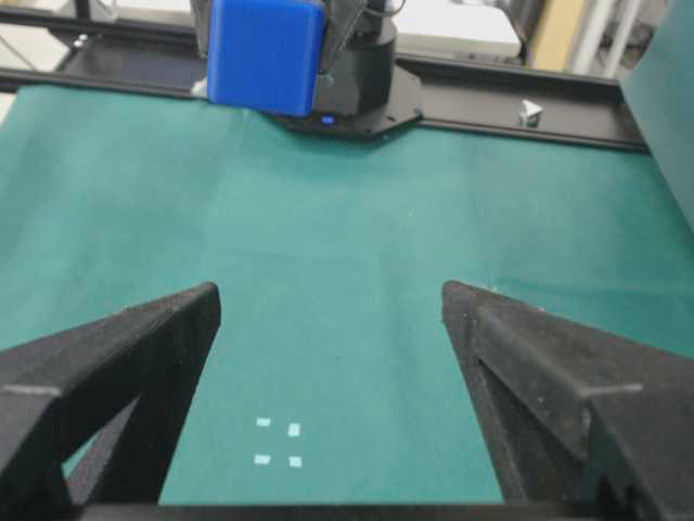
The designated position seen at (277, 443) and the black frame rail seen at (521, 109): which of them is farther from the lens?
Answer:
black frame rail
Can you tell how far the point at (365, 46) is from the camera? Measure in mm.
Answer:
703
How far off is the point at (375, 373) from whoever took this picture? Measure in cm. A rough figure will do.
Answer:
51
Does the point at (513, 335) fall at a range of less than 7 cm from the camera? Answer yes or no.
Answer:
no
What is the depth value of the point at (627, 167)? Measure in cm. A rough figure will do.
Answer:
77
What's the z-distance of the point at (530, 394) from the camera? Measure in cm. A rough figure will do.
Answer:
10
